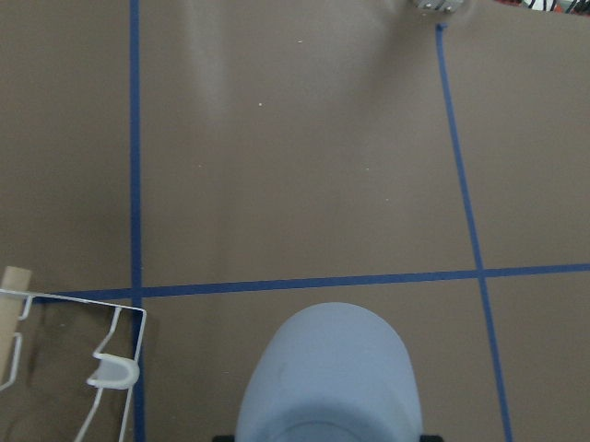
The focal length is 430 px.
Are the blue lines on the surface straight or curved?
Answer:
Straight
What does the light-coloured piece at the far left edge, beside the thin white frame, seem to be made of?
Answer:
Wood, by the look of it
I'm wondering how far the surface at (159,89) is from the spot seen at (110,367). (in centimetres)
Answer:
29.9
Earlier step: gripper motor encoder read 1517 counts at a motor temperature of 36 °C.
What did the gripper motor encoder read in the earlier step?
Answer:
1517 counts
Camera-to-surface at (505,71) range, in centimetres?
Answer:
60.7
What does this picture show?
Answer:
A brownish-grey surface marked with blue lines, with a pale rounded object at the bottom and a thin white frame-like item at the left.
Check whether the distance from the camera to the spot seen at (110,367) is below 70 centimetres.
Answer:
yes
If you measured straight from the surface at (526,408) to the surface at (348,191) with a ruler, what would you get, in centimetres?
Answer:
33.6
